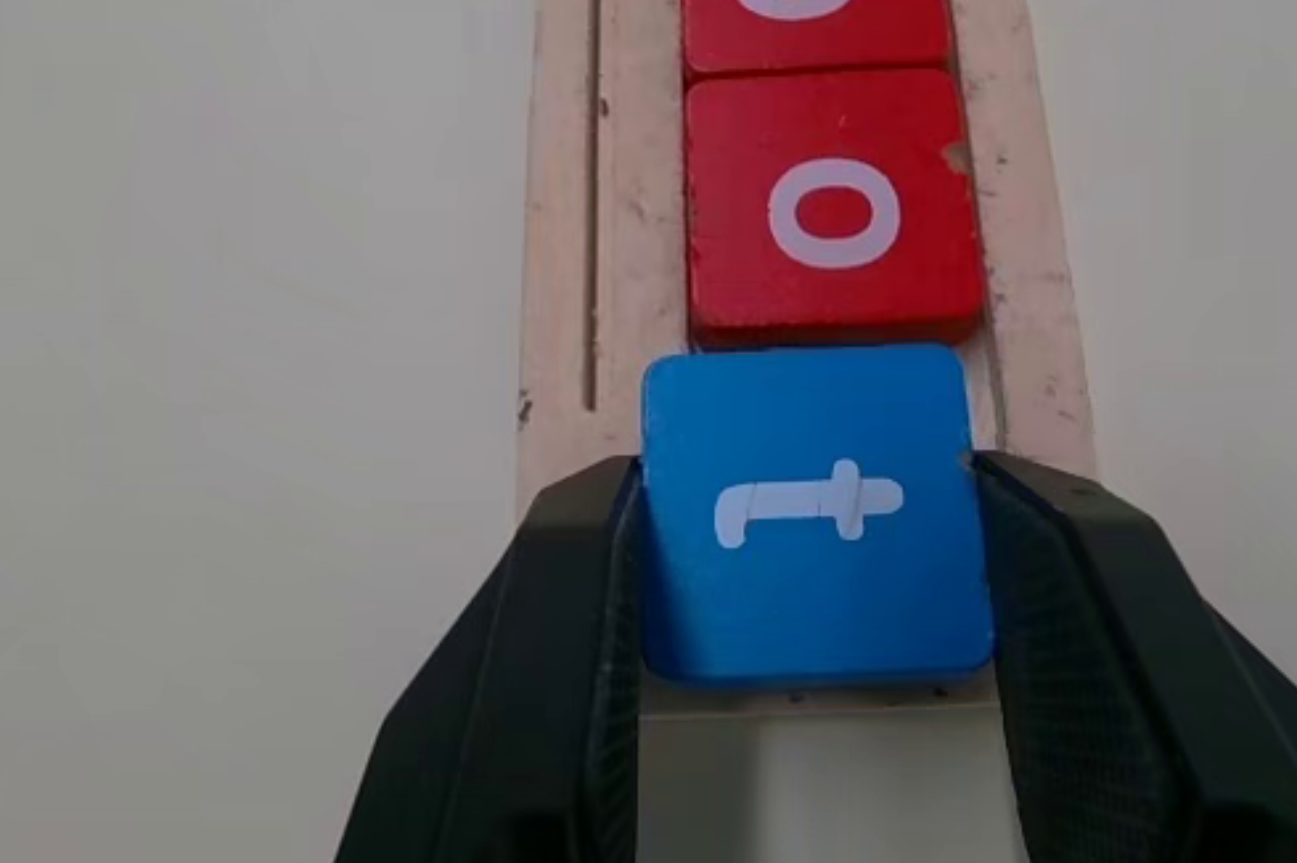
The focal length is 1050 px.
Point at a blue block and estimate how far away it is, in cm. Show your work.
Position in the image: (816, 549)
Edges: (806, 349), (821, 685)
Span in pixels = √((821 - 806)² + (685 - 349)²) = 336 px
Real span ≈ 3.2 cm
Distance from the camera = focal length × real span / span in pixels = 1050 × 3.2 / 336 = 10.0 cm
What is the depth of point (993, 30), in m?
0.126
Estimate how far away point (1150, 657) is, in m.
0.066
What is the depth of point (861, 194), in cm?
10.8
